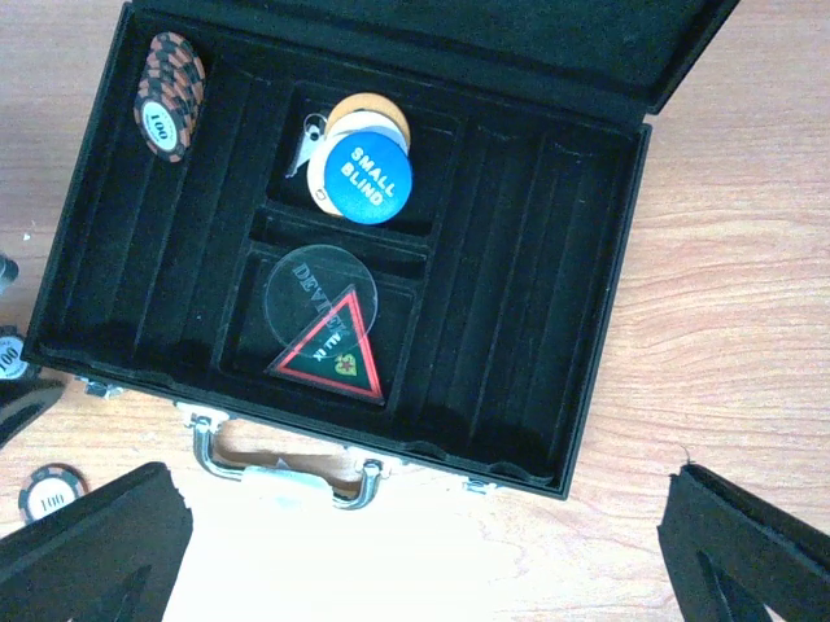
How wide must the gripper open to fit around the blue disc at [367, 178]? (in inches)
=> Approx. 1.9 inches
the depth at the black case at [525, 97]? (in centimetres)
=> Approx. 27.1 centimetres
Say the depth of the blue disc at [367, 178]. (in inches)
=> Approx. 10.7 inches
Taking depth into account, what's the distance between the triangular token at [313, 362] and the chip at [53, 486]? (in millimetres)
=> Approx. 170 millimetres
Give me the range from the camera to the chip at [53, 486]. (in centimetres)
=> Approx. 29.1 centimetres
